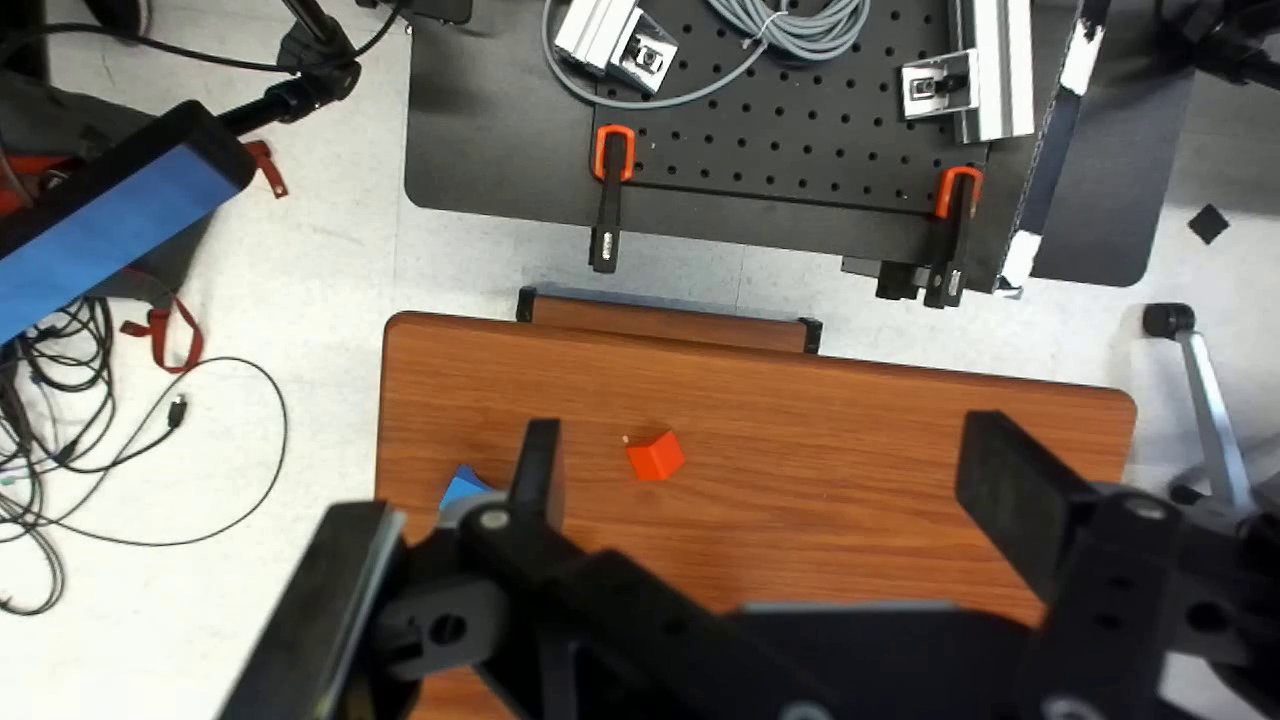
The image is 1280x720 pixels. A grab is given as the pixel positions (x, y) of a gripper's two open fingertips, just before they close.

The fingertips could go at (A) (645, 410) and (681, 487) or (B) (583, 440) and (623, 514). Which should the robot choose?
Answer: A

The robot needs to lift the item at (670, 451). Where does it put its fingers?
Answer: [[623, 423], [690, 476]]

